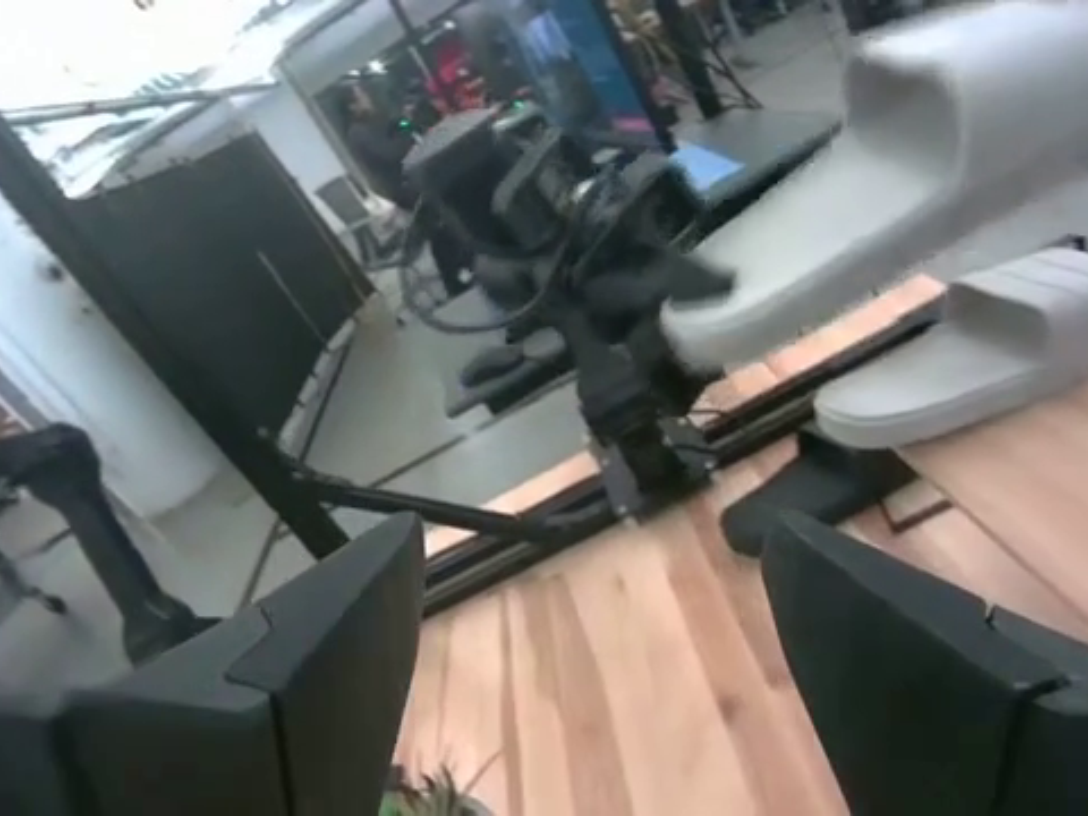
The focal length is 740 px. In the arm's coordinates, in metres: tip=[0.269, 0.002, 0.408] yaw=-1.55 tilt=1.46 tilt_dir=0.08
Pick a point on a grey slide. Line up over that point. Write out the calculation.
Grey slide: pixel (1012, 94)
Spot straight below the gripper: below the picture
Gap right in the picture: about 0.181 m
Gap up in the picture: about 0.222 m
Picture right, in the arm's axes = (cos(yaw), sin(yaw)) = (cos(-1.55), sin(-1.55)) = (0.021, -1.000)
Picture up, in the arm's axes = (-sin(yaw), cos(yaw)) = (1.000, 0.021)
Move = gap right * picture right + gap up * picture up = 0.181 * (0.021, -1.000) + 0.222 * (1.000, 0.021) = (0.226, -0.176) m
Goal = tip + move = (0.269, 0.002) + (0.226, -0.176) = (0.495, -0.174) m
Distance to move = sqrt(0.226^2 + (-0.176)^2) = 0.286 m
Lined up to begin with (within 0.02 m)? 0.286 >= 0.02, so no
